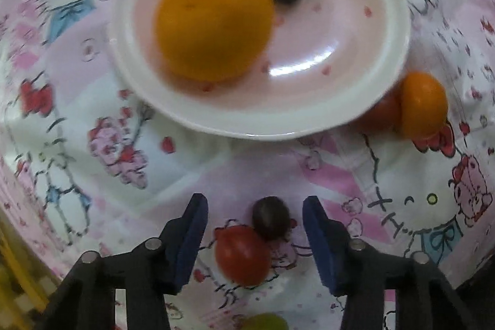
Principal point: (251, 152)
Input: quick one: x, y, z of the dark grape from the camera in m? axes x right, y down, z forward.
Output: (0.009, 0.042, 0.124)
